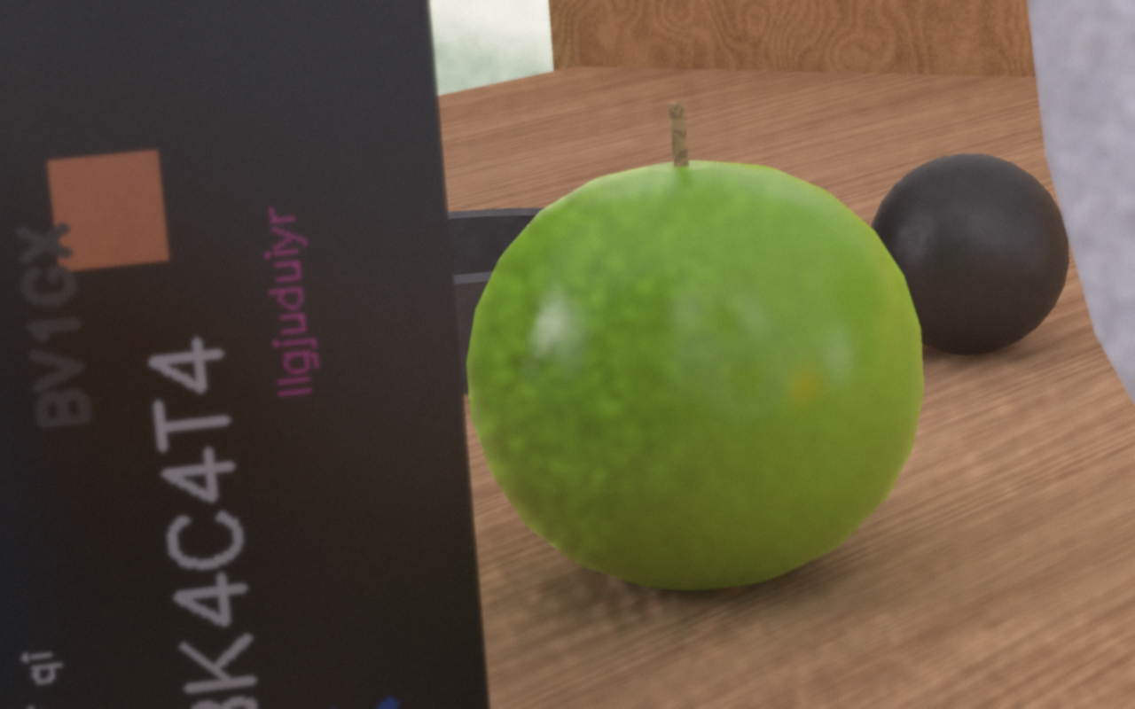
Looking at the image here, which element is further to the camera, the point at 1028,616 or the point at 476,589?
the point at 1028,616

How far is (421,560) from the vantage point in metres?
0.338

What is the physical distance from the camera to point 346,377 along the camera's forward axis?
332 millimetres

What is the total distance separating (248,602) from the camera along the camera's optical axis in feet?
1.099

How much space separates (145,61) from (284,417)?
1.63 inches

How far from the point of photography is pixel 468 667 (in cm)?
34.1

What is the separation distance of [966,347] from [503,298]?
0.186 meters

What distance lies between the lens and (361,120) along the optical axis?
32.7cm

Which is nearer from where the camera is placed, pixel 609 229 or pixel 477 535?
pixel 609 229

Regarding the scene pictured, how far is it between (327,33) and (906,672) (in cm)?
16.4

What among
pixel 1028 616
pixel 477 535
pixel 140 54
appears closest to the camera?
pixel 140 54

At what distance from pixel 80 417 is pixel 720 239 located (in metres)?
0.160

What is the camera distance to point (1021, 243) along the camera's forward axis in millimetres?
629

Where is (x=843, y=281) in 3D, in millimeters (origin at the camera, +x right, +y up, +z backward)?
(43, 11, -470)

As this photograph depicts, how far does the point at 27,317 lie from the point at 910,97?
761 millimetres

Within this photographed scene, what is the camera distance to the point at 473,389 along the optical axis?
48.8 centimetres

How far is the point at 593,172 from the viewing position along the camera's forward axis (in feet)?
3.104

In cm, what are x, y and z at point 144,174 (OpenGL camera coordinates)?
(-4.5, 1.9, -32.4)

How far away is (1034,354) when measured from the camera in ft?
2.123

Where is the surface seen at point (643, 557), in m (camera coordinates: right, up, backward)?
(0.012, -0.032, -0.475)

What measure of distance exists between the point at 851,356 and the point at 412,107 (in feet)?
0.506

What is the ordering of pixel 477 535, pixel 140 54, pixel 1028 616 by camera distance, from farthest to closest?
pixel 477 535 → pixel 1028 616 → pixel 140 54

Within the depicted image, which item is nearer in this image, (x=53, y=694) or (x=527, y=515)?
(x=53, y=694)
